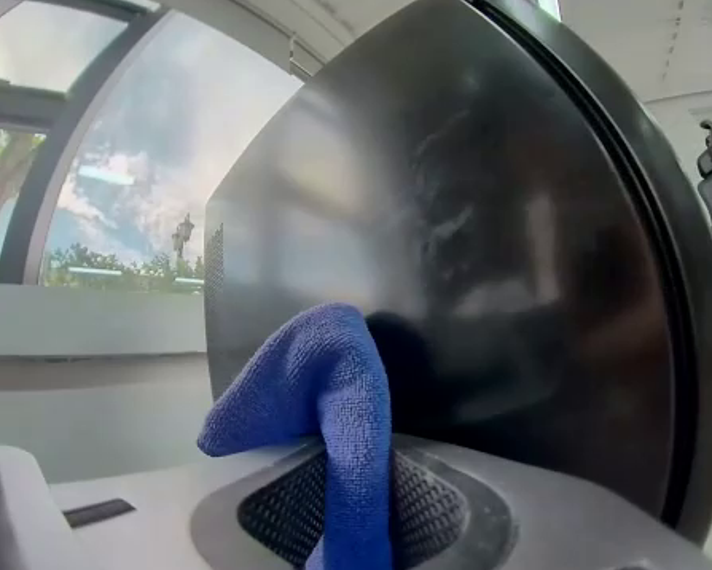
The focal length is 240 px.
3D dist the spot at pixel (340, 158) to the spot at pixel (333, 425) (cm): 13.6
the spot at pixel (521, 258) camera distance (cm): 7.2
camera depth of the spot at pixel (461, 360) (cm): 8.1
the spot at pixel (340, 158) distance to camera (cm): 13.3
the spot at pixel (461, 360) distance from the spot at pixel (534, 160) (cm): 7.8
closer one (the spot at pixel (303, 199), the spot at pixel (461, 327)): spot at pixel (461, 327)
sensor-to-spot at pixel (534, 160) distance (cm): 7.1
